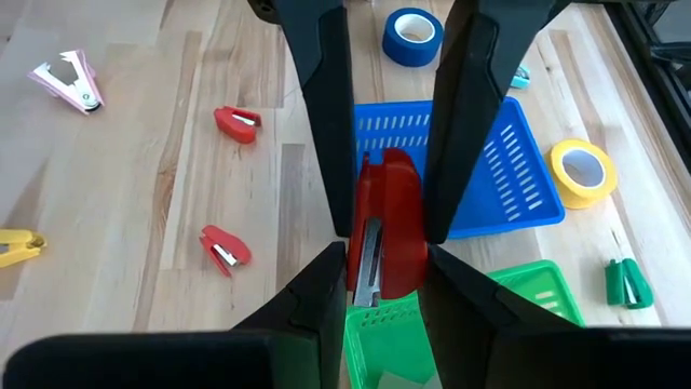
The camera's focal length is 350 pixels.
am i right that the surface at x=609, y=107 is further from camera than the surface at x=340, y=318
Yes.

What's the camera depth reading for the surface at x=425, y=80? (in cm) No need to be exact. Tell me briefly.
From where the picture was taken, the surface at x=425, y=80 is about 37 cm away.

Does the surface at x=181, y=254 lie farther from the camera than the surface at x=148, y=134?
No.

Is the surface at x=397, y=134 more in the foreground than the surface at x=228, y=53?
Yes.

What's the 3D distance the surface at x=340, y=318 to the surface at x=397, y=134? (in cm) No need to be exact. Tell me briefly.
The 3D distance between the surface at x=340, y=318 and the surface at x=397, y=134 comes to 24 cm.

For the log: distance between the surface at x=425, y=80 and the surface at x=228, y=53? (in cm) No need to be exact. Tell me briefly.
The surface at x=425, y=80 and the surface at x=228, y=53 sit about 21 cm from each other.

